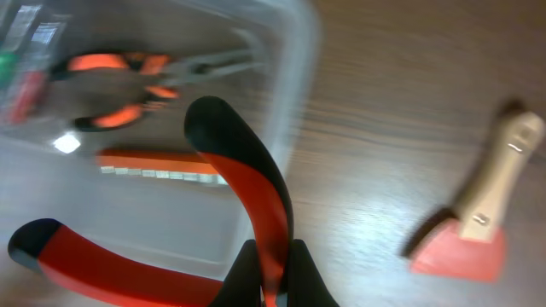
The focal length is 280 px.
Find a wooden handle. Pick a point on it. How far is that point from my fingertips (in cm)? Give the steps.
Where the fingertips would meet: at (269, 254), depth ≈ 9.5 cm
Wooden handle: at (480, 208), depth ≈ 26.2 cm
Forward = object depth - fingertip depth = 26.2 - 9.5 = 16.7 cm
Right of the fingertips ≈ 20.1 cm
Down from the fingertips ≈ 1.9 cm
Total distance = √(forward² + right² + down²) = √(16.7² + 20.1² + 1.9²) = 26.2 cm
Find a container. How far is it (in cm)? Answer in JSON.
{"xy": [171, 223], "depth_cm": 29.1}
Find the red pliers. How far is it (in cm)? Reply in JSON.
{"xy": [274, 267], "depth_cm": 8.1}
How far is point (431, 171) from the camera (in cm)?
26.7
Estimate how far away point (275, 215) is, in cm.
7.8
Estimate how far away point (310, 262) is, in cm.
7.5
